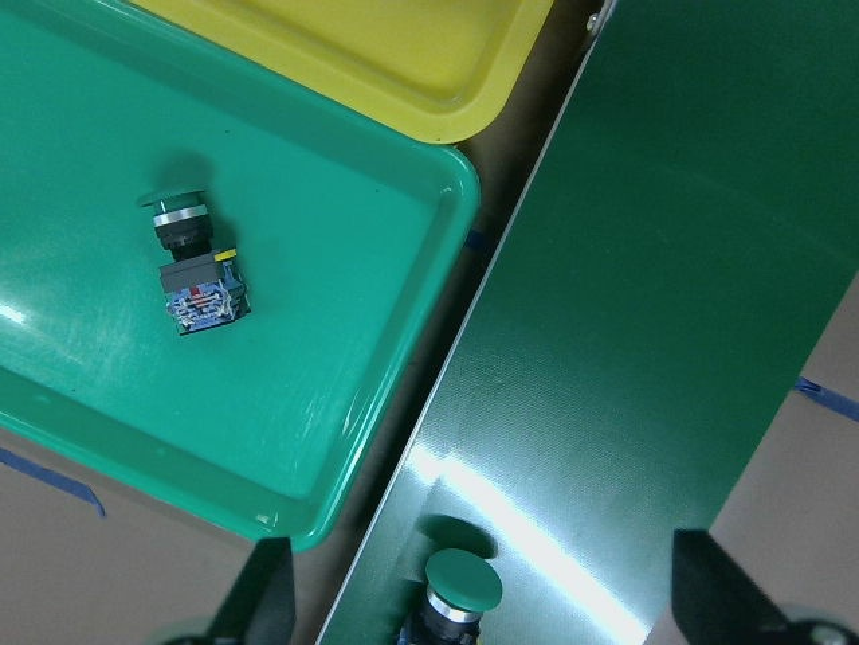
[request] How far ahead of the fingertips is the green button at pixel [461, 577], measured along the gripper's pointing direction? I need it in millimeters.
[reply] About 136mm along the axis.
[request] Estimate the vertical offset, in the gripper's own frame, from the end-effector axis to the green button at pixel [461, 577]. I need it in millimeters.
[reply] Move 82mm down.
